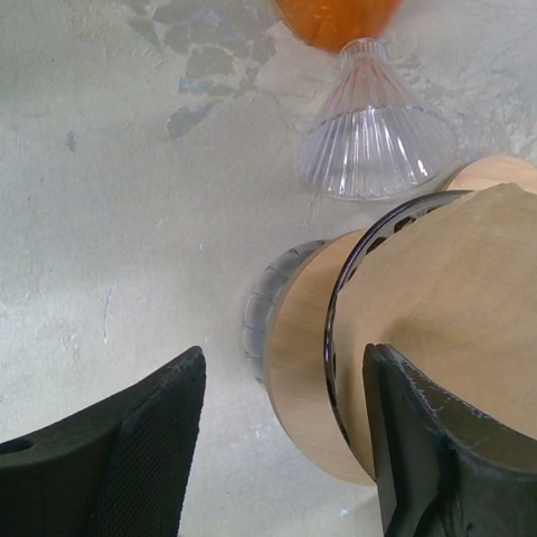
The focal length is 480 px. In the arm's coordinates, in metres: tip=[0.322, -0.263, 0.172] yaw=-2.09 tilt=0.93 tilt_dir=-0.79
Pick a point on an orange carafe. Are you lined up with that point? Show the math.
Orange carafe: at (329, 22)
Spot straight below the gripper: (214, 321)
Offset right in the image ≈ 0.061 m
Offset up in the image ≈ 0.184 m
Image right, in the arm's axes = (cos(yaw), sin(yaw)) = (cos(-2.09), sin(-2.09)) = (-0.496, -0.868)
Image up, in the arm's axes = (-sin(yaw), cos(yaw)) = (0.868, -0.496)
Move = offset right × image right + offset up × image up = 0.061 × (-0.496, -0.868) + 0.184 × (0.868, -0.496) = (0.129, -0.144) m
New position = tip + move = (0.322, -0.263) + (0.129, -0.144) = (0.451, -0.407) m
Distance to move = √(0.129² + (-0.144)²) = 0.193 m
Lined up (within 0.02 m)? 0.193 ≥ 0.02, so no
